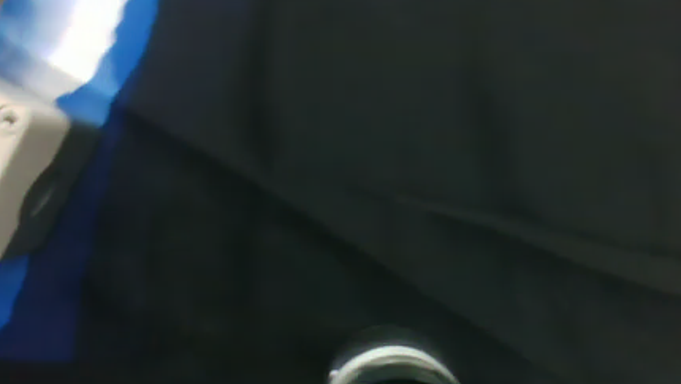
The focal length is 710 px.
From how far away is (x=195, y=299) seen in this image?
0.36 metres

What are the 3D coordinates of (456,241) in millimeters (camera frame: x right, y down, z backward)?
(59, 25, -360)

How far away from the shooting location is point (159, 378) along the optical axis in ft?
1.20

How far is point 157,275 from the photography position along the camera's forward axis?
363 mm

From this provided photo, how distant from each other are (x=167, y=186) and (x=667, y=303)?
0.854ft

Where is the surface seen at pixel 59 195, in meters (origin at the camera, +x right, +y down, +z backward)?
(-0.135, 0.002, -0.351)

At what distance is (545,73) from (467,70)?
0.128 ft

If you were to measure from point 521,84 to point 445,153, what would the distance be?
51 mm

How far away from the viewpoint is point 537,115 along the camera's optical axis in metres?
0.36

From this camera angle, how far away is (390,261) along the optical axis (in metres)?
0.36

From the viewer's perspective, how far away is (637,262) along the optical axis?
35.8 cm

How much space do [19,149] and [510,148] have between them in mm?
222

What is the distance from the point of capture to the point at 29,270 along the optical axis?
364 mm

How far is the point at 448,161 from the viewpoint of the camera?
35.9 cm

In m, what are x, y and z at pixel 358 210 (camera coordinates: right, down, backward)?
(0.009, 0.009, -0.360)

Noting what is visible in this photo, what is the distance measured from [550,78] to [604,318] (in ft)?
0.41

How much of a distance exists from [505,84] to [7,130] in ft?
0.74

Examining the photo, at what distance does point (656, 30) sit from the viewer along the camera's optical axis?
35.5 centimetres
